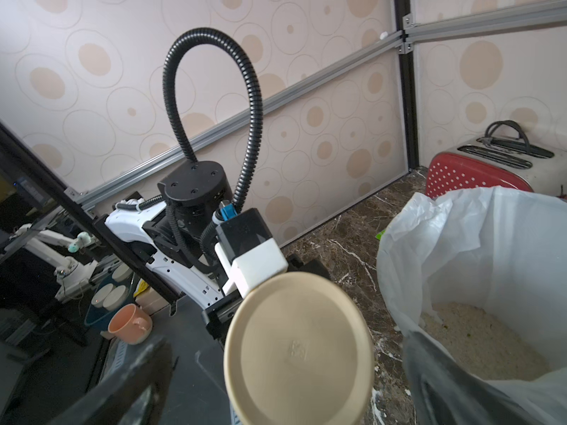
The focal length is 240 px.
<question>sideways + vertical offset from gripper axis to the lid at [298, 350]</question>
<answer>Right by 0.5 centimeters and down by 3.0 centimeters.</answer>
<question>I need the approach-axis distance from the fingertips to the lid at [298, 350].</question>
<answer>2.0 centimeters.</answer>
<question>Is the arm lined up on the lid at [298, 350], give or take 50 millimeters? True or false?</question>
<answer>True.</answer>
